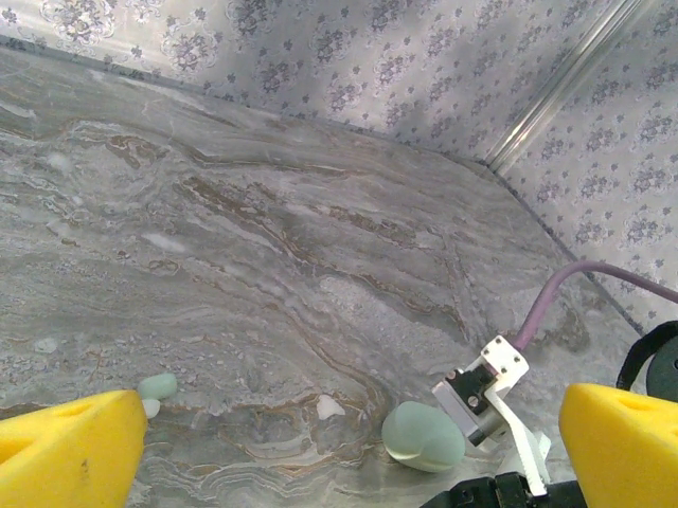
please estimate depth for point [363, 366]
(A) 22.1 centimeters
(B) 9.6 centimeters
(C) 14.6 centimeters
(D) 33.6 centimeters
D
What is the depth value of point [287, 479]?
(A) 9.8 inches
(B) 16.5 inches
A
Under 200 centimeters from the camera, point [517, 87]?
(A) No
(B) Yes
B
